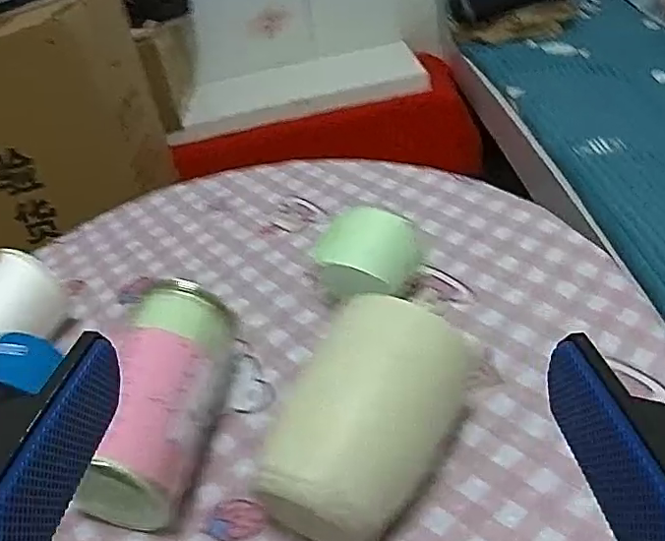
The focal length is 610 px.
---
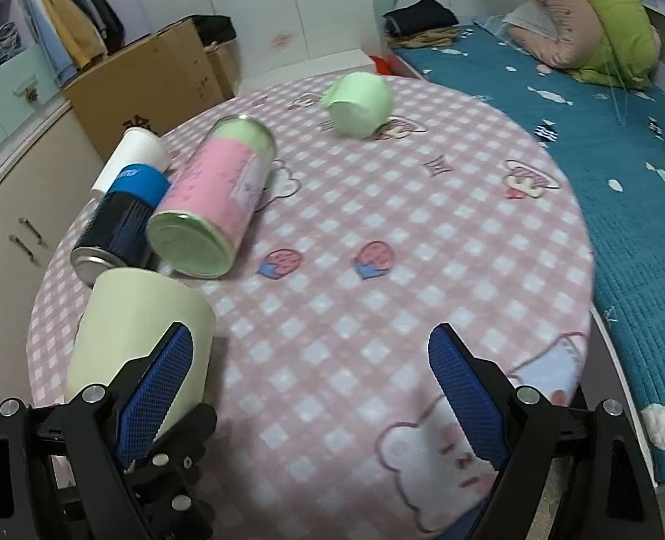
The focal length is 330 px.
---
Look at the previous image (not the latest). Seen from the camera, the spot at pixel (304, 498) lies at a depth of 237 mm.
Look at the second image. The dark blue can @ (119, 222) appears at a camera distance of 220 mm.
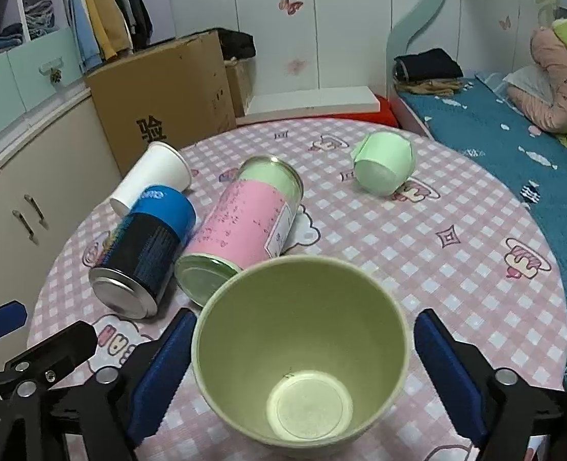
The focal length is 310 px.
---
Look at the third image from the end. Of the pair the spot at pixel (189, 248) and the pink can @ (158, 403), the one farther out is the spot at pixel (189, 248).
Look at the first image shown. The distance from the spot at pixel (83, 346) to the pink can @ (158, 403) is 195 mm.
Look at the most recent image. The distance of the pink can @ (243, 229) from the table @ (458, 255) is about 187 mm.
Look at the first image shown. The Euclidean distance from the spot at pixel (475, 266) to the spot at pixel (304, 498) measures 227 mm.
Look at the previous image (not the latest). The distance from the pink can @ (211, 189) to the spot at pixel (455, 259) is 168 mm.
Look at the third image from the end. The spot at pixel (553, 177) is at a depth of 1010 mm.
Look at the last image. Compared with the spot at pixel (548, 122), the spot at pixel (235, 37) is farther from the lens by 348 mm.
